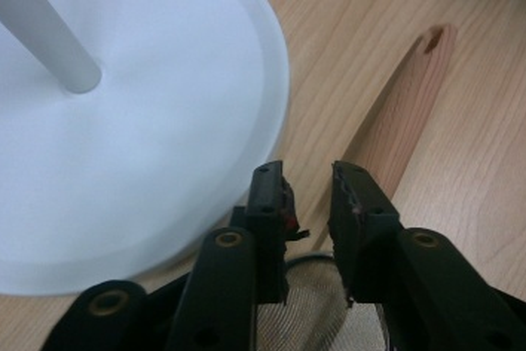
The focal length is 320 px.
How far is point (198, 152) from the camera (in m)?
0.152
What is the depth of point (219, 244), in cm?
7.2
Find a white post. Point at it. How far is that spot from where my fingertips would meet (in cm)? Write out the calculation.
Where the fingertips would meet: pixel (306, 184), depth ≈ 11.2 cm
White post: pixel (28, 18), depth ≈ 12.4 cm
Ahead = object depth - fingertip depth = 12.4 - 11.2 = 1.2 cm
Right of the fingertips ≈ -10.6 cm
Down from the fingertips ≈ -6.4 cm
Distance = sqrt(ahead^2 + right^2 + down^2) = sqrt(1.2^2 + (-10.6)^2 + (-6.4)^2) = 12.4 cm
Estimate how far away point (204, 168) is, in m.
0.149
